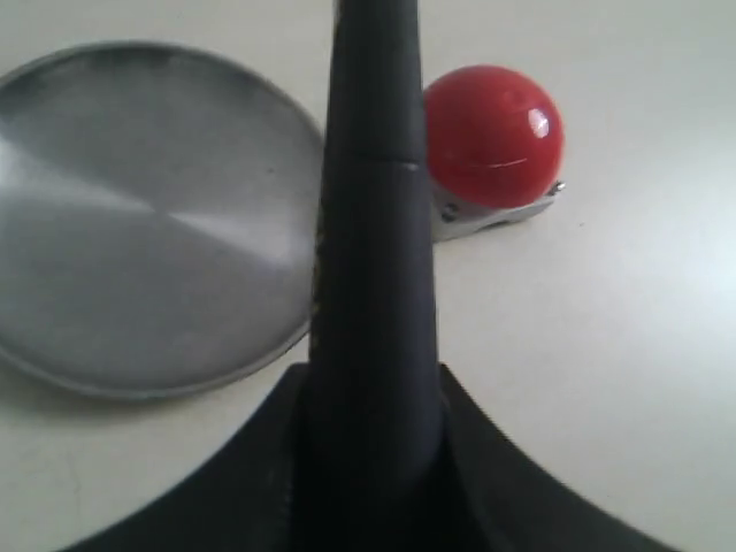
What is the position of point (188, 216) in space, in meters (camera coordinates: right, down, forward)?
(-0.097, -0.018, 0.311)

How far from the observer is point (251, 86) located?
0.339m

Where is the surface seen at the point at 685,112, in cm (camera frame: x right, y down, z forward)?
(24.8, -10.7, 44.3)

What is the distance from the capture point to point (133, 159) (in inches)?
12.37

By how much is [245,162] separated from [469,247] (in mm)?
144

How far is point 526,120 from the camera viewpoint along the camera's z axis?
0.980 ft

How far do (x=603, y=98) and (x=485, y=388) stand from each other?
0.808 feet

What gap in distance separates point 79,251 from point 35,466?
0.332 feet

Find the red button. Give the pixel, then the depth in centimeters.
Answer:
[491, 131], 29.9 centimeters

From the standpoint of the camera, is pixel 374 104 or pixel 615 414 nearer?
pixel 374 104

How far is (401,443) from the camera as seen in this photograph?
0.276 ft

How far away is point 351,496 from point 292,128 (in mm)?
279

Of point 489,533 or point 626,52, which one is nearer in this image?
point 489,533

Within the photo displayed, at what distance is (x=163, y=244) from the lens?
301 millimetres

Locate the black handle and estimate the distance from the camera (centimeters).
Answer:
(375, 230), 9.7 centimeters

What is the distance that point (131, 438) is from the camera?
0.263 meters

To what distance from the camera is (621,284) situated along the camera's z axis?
36.6 centimetres

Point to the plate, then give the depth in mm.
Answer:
[138,220], 302 mm

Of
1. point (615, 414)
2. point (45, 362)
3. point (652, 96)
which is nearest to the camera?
point (45, 362)

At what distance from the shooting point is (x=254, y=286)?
303mm
